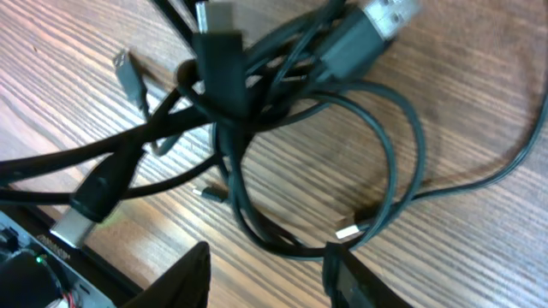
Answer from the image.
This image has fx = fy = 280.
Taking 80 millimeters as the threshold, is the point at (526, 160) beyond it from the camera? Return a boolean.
true
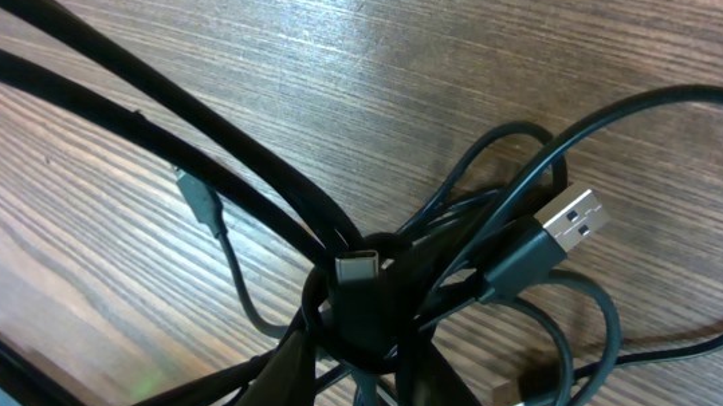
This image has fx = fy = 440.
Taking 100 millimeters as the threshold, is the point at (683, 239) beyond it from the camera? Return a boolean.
true
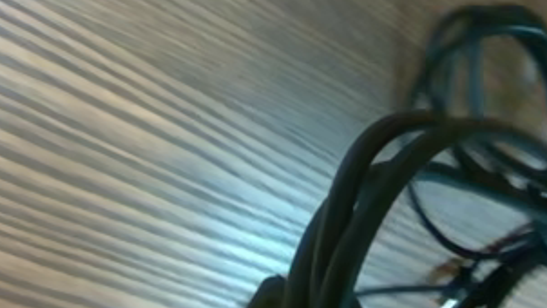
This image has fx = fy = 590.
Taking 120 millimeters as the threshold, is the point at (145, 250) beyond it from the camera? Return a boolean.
true
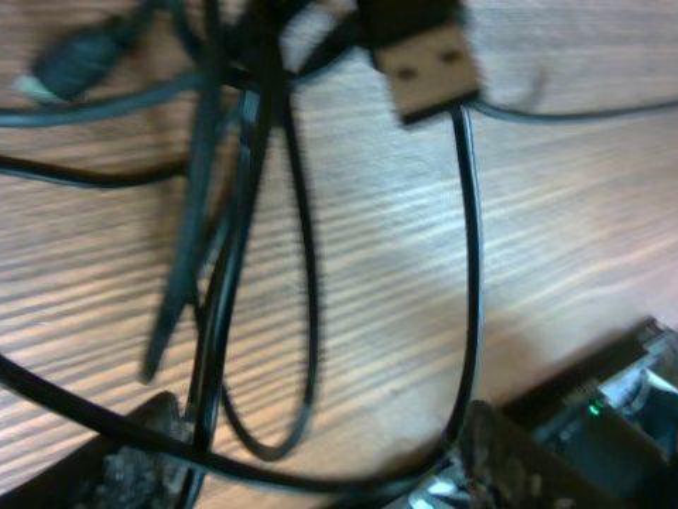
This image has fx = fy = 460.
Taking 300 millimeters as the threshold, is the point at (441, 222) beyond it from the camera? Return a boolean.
false
